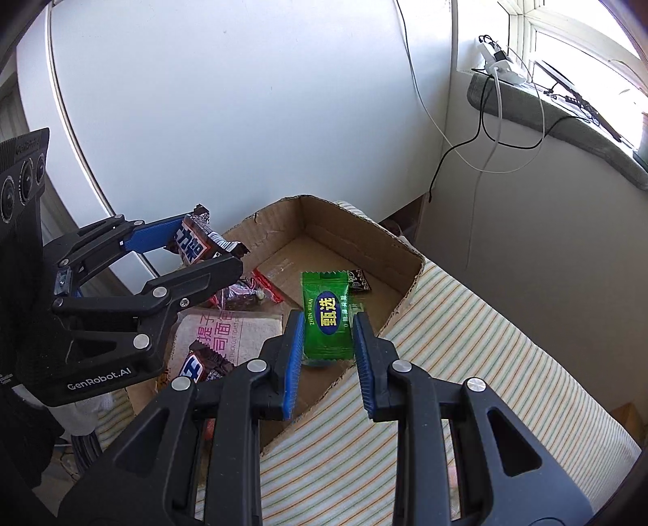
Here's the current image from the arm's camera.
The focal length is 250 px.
How far away from the viewer does point column 319, row 125 sit? I need it in cm. A rough figure will do.

Close to 29 cm.

Is it point column 420, row 241 or point column 208, row 334 that's closer to the camera?

Looks like point column 208, row 334.

Determine whether point column 455, row 85 is positioned at a distance of less than 90 cm from the camera. (yes/no)

Yes.

Of the two, point column 300, row 86 and point column 213, row 259, which is closest to the camera?

Point column 213, row 259, I think.

